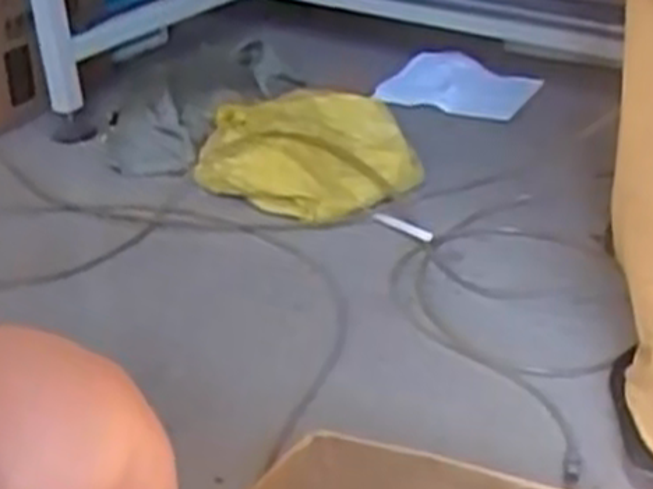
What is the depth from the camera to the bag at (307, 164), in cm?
167.4
